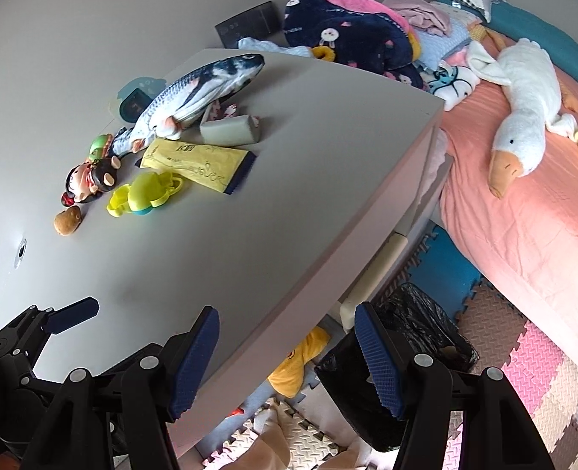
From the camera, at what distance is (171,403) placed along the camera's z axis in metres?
0.060

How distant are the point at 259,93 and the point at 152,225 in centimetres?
20.0

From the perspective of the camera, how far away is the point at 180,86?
9.23 inches

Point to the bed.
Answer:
(543, 212)

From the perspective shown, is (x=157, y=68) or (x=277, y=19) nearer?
(x=157, y=68)

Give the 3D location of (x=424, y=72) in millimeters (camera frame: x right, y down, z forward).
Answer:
(374, -449, 550)

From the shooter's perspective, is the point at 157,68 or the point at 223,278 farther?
the point at 157,68

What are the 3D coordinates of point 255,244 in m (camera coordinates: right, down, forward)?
(-0.025, 0.007, 0.195)

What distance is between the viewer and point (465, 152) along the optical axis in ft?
1.714

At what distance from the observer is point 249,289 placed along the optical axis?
7.10 inches

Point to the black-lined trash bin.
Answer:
(415, 341)

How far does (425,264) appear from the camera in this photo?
2.849ft

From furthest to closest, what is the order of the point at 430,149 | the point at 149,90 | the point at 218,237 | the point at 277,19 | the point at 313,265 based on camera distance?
the point at 277,19 > the point at 149,90 > the point at 430,149 > the point at 218,237 > the point at 313,265

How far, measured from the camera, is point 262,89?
11.50 inches

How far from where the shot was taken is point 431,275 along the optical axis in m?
0.847

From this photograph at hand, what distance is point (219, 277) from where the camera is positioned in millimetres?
189

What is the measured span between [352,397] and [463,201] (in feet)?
2.019

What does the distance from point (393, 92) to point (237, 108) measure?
18.0cm

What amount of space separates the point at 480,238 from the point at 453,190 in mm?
184
